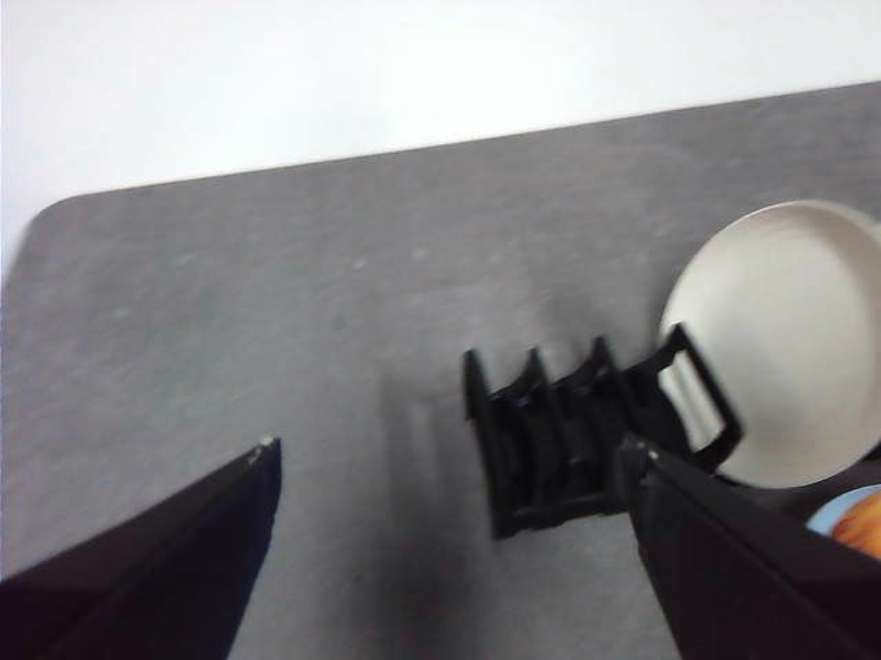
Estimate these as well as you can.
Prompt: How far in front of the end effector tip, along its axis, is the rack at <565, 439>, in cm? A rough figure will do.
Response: 31

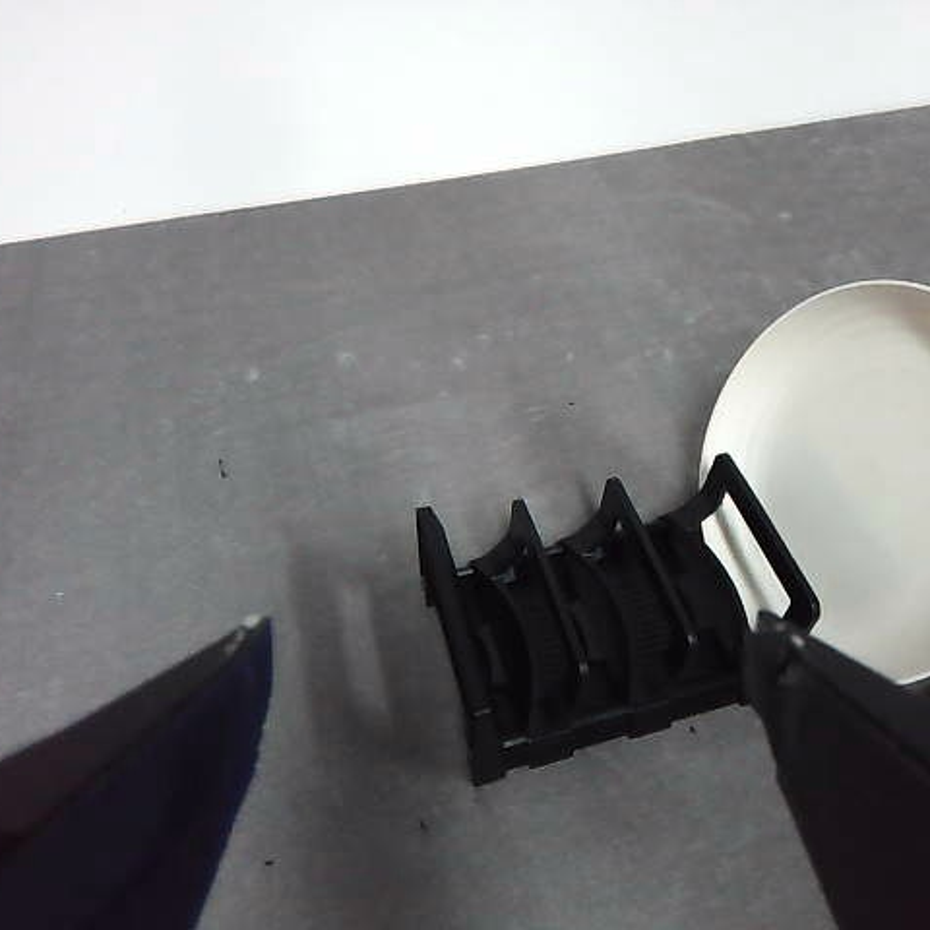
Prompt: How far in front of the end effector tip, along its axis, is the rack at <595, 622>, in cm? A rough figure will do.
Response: 31

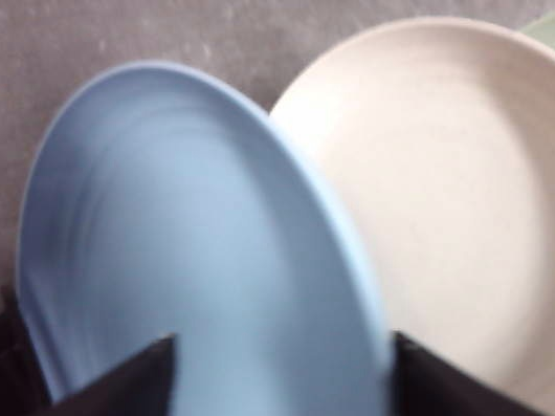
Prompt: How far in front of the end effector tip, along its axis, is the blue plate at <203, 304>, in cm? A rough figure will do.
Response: 4

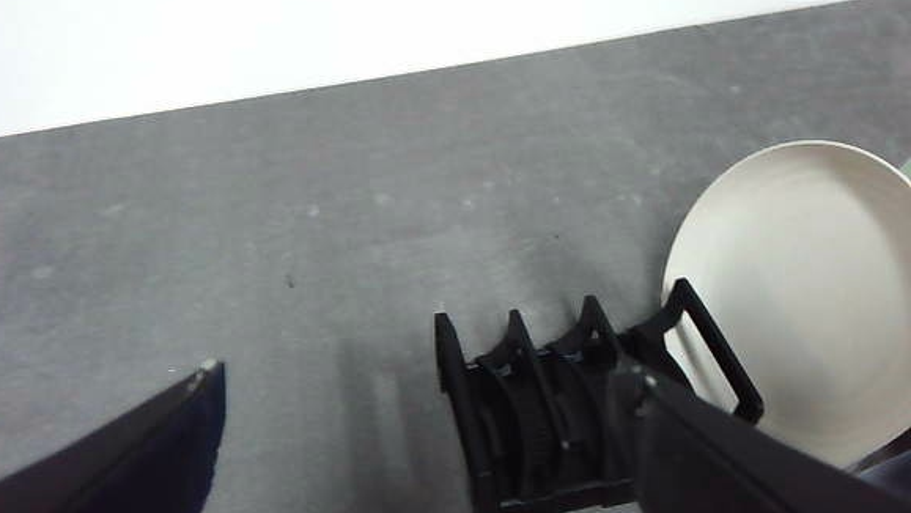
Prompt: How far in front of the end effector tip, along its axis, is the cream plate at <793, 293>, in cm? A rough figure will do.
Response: 31

